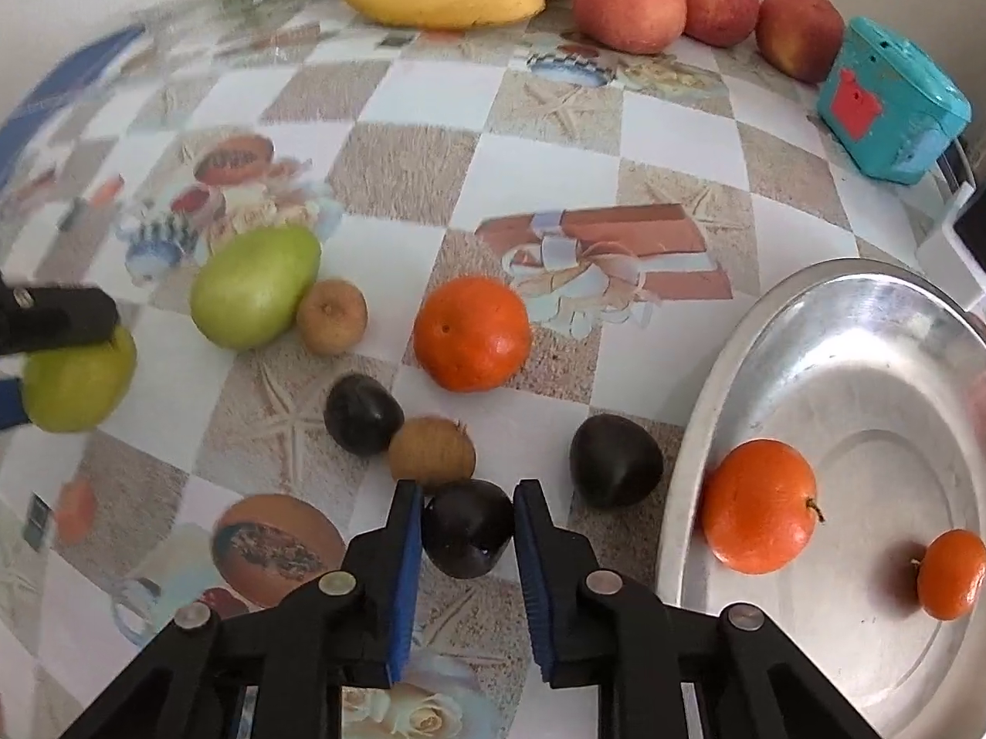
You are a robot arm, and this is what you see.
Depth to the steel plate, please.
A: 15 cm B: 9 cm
A

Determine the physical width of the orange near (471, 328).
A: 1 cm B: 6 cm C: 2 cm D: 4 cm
D

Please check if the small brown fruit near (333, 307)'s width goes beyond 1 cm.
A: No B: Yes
B

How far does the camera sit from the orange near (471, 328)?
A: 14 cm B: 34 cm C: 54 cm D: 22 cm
A

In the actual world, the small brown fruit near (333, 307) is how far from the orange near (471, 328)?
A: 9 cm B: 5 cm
B

